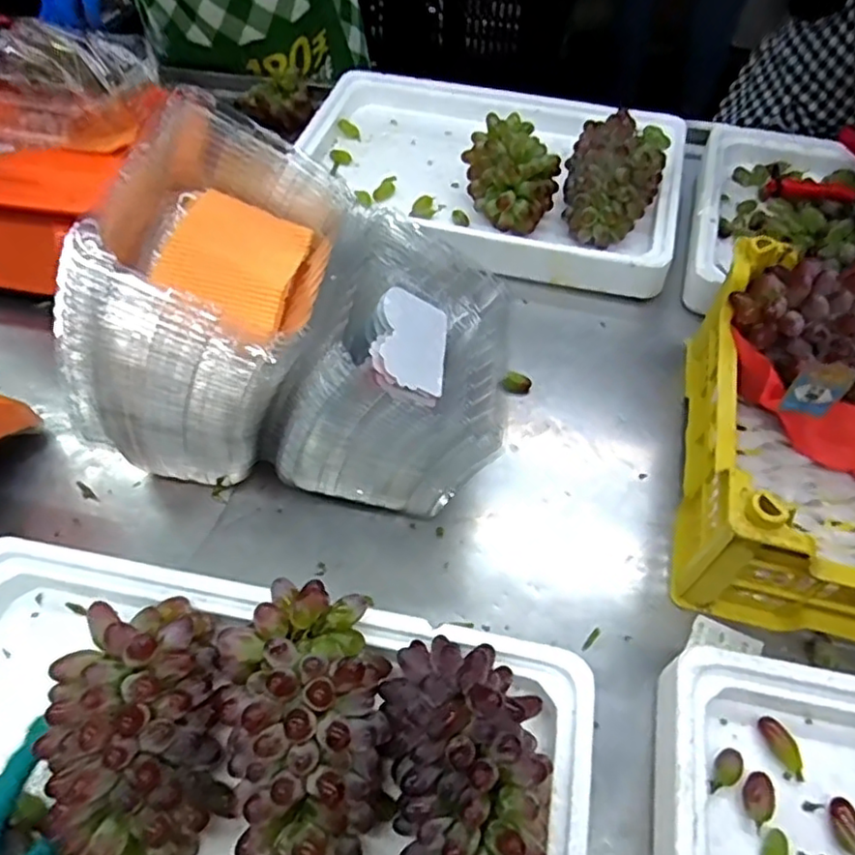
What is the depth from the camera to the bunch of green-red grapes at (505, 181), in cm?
74.8
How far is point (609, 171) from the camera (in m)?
0.695
